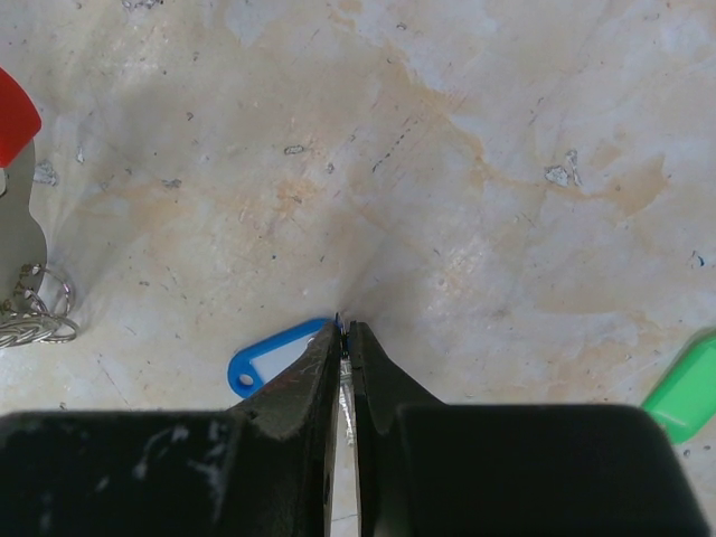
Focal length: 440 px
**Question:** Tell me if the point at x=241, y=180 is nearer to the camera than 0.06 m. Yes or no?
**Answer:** no

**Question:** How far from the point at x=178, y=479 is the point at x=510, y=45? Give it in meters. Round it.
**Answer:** 0.14 m

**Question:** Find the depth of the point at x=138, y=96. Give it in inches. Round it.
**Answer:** 5 in

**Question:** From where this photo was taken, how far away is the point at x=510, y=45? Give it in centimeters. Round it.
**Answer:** 13 cm

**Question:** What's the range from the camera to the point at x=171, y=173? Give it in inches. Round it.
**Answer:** 6 in

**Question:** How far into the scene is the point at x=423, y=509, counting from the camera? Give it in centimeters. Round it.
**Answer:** 3 cm

